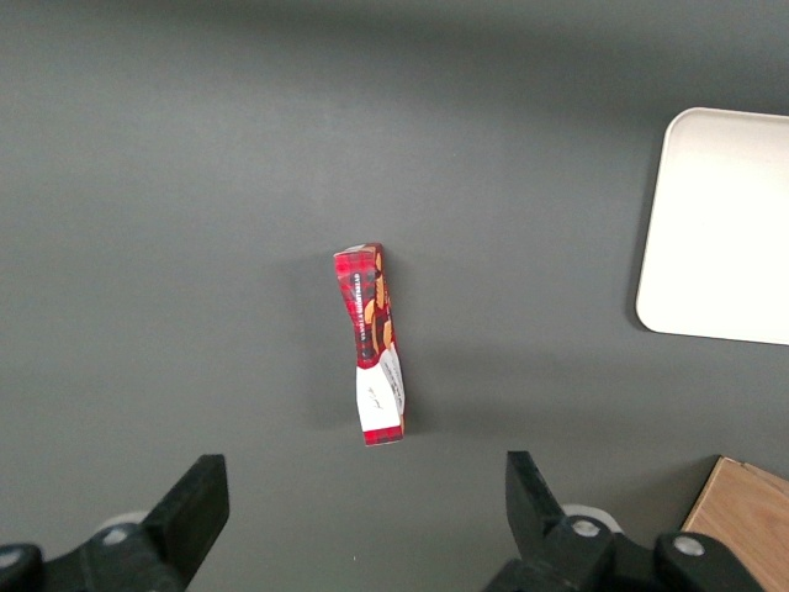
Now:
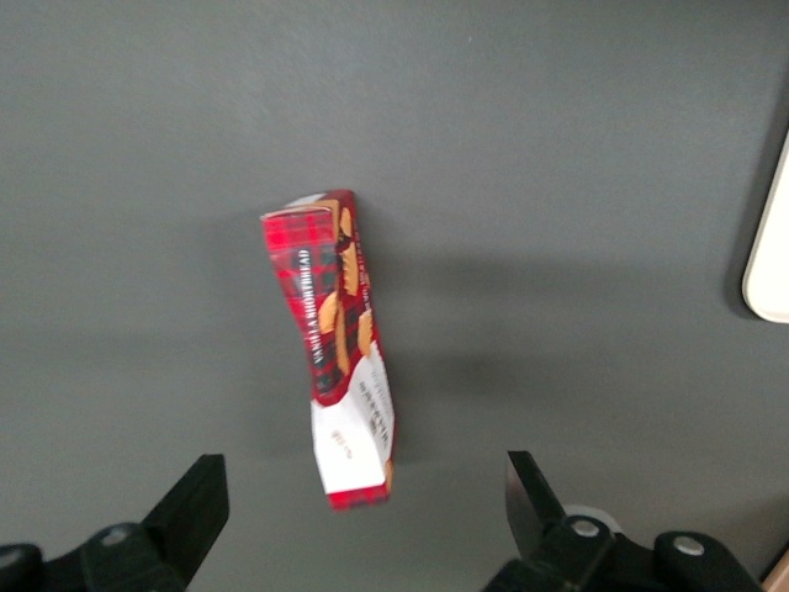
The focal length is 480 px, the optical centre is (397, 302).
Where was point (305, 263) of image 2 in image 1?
[357, 281]
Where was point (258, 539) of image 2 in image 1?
[303, 494]
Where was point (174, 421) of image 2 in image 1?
[252, 399]
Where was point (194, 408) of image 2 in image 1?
[266, 390]
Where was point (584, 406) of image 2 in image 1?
[537, 393]
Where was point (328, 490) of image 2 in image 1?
[363, 428]
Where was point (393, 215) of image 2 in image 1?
[407, 259]
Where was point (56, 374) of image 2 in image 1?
[175, 363]
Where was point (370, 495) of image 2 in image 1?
[390, 433]
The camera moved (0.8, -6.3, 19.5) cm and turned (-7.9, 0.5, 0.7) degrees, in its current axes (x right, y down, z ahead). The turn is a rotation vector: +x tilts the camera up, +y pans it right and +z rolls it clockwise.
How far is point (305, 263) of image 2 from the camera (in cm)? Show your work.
Match in image 1: (357, 281)
Lens distortion: small
Corrected for the turn = (357, 281) rotated by (7.9, -0.5, -0.7) degrees = (351, 214)
Shift in y = 214 - 263 = -49 px
Pixels from centre = 214 - 302 = -88 px
Depth = (focal length * move down - pixels from centre * move ahead) / shift = (480 * (-6.3) - (-88) * 19.5) / (-49) = (-3024 - (-1716)) / (-49) = -1308 / (-49) = 26.7 cm
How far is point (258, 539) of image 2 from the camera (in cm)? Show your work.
Match in image 1: (303, 494)
Lens distortion: small
Corrected for the turn = (303, 494) rotated by (7.9, -0.5, -0.7) degrees = (305, 422)
Shift in y = 422 - 539 = -117 px
Pixels from centre = 422 - 302 = 120 px
Depth = (focal length * move down - pixels from centre * move ahead) / shift = (480 * (-6.3) - 120 * 19.5) / (-117) = (-3024 - 2340) / (-117) = -5364 / (-117) = 45.8 cm
